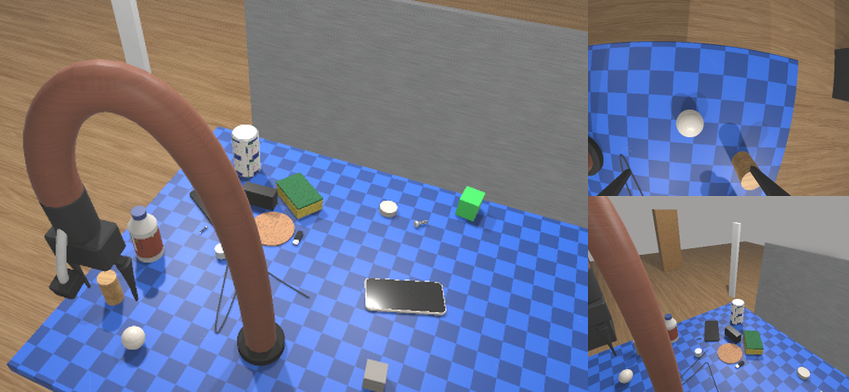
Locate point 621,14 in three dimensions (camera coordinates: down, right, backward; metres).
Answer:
(-0.577, -0.603, -0.827)

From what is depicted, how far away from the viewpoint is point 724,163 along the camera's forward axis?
0.280 metres

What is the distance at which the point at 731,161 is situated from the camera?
0.281m

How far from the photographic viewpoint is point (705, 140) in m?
0.270

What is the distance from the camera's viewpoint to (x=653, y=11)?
86.2 centimetres

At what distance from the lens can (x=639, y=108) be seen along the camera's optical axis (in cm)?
24.7

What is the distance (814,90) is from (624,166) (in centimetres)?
125.1

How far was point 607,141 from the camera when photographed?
0.243 m

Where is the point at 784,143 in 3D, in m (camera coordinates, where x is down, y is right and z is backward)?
(0.086, 0.135, -0.295)

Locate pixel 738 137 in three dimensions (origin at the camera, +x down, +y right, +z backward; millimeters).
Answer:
(69, 37, -278)

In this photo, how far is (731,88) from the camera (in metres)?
0.267

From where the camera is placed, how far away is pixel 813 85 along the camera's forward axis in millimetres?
1074

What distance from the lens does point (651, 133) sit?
0.255 meters
